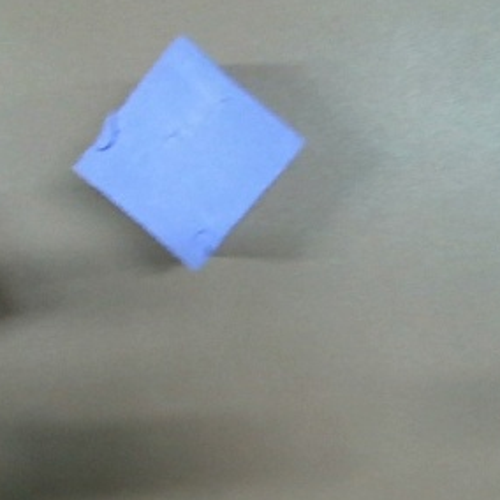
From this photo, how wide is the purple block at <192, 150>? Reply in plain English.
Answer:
Width-wise, the purple block at <192, 150> comes in at 0.058 meters.
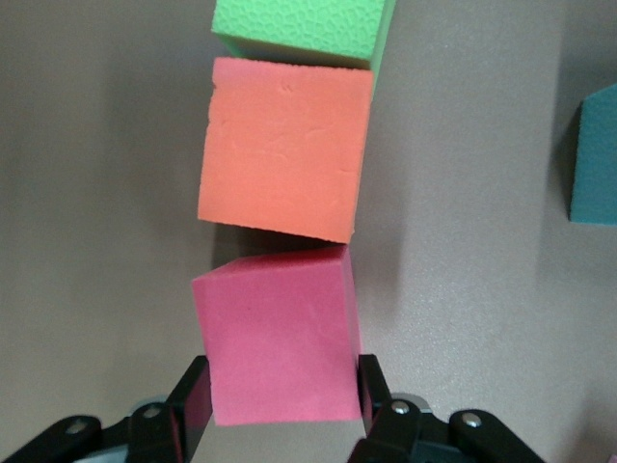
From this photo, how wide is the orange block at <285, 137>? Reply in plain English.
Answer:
Width-wise, the orange block at <285, 137> comes in at 0.058 meters.
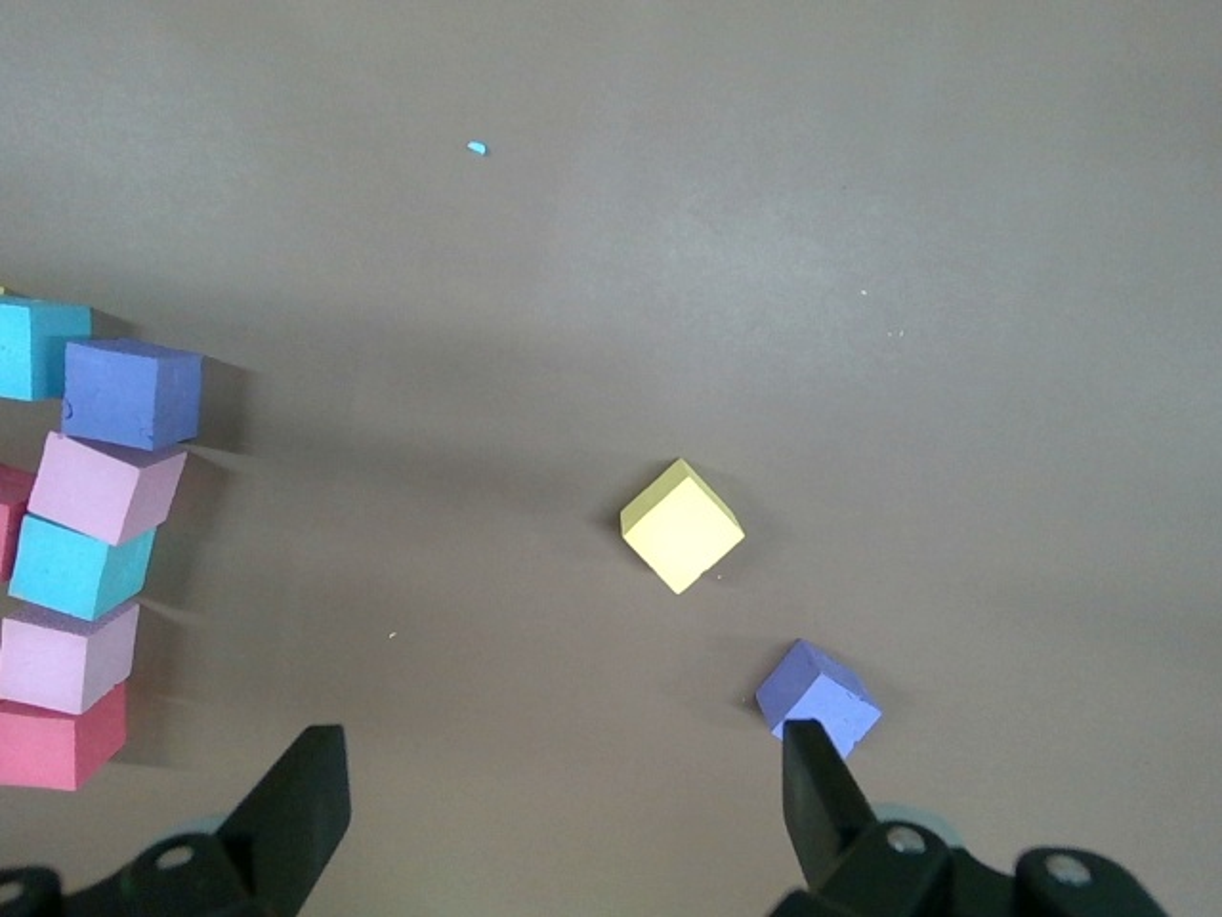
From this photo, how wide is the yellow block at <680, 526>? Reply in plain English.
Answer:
Width-wise, the yellow block at <680, 526> comes in at 0.065 meters.
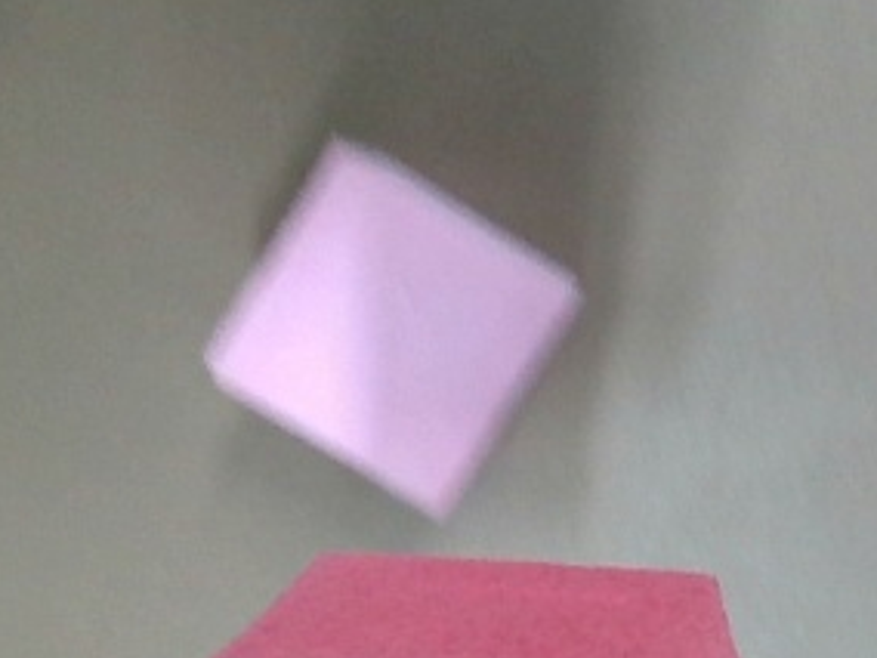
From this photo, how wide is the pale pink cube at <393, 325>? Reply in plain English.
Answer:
Width-wise, the pale pink cube at <393, 325> comes in at 0.065 meters.
